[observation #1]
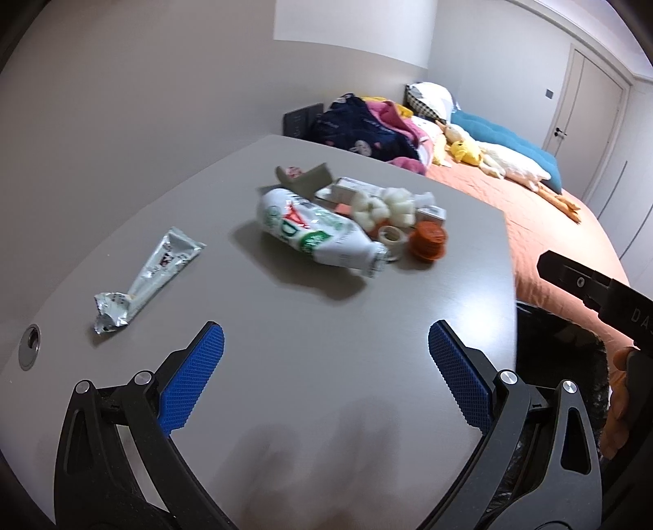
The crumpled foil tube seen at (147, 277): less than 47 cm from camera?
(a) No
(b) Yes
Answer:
b
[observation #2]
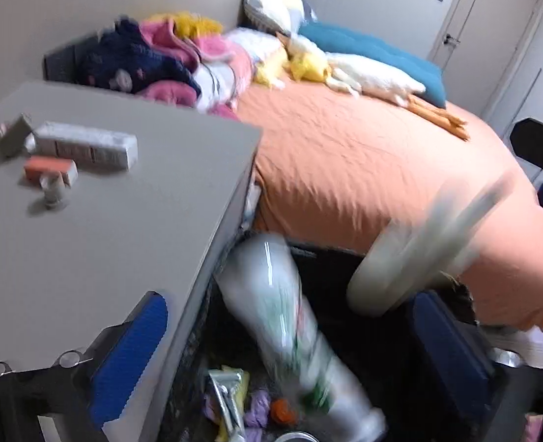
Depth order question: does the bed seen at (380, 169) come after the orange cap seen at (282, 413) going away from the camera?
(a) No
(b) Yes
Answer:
b
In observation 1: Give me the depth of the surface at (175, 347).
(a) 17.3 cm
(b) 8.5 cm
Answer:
a
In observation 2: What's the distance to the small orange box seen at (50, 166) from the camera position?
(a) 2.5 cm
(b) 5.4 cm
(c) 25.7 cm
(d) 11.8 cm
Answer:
c
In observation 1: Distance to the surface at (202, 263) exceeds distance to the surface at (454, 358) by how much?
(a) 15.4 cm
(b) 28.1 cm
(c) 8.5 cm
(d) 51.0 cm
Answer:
a
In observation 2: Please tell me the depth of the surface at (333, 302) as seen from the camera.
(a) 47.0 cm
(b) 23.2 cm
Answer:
a
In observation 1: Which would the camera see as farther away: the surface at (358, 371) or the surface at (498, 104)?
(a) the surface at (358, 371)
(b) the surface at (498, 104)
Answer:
b
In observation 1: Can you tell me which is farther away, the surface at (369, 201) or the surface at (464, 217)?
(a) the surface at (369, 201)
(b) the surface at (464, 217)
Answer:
b
